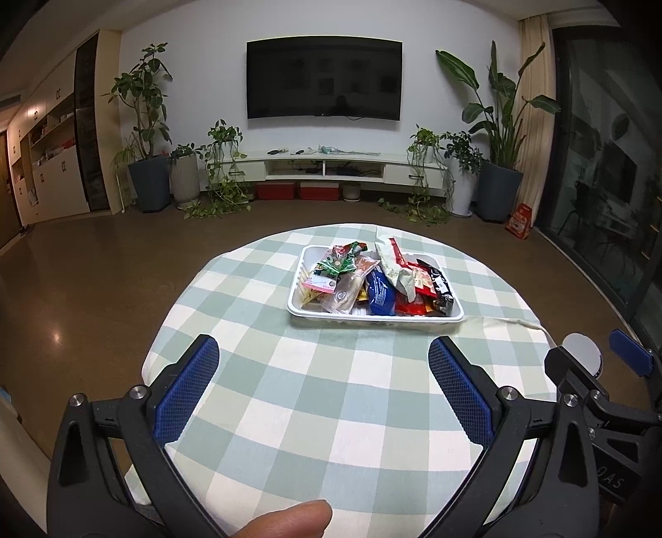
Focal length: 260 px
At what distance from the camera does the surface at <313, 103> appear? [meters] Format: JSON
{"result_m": 1.865}
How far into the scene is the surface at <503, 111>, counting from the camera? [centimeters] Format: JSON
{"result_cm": 149.2}
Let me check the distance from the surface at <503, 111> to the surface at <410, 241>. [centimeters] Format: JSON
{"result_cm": 205.0}
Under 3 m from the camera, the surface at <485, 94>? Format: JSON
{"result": true}
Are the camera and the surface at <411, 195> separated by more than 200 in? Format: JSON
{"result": false}
